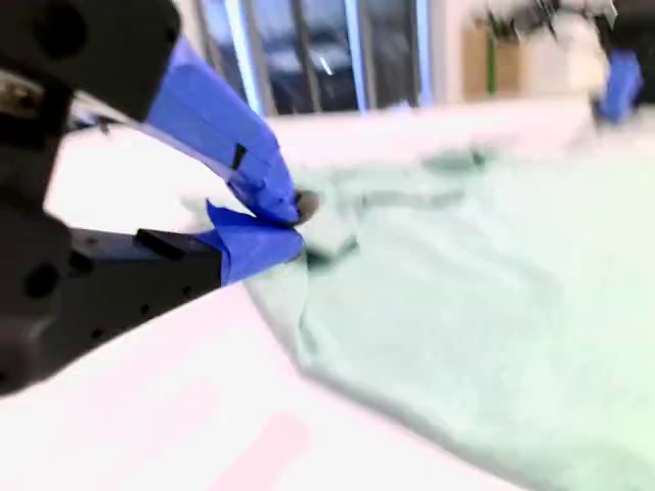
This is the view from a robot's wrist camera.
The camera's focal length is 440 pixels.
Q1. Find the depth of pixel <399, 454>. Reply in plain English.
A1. Relative to the camera, pixel <399, 454> sits at a depth of 13.6 cm.

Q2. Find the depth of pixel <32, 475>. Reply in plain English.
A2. Relative to the camera, pixel <32, 475> sits at a depth of 15.1 cm.

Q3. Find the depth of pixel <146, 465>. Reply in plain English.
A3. Relative to the camera, pixel <146, 465> sits at a depth of 14.8 cm.

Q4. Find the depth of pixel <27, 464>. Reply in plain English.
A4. Relative to the camera, pixel <27, 464> sits at a depth of 15.5 cm.

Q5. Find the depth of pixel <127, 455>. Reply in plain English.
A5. Relative to the camera, pixel <127, 455> sits at a depth of 15.3 cm.

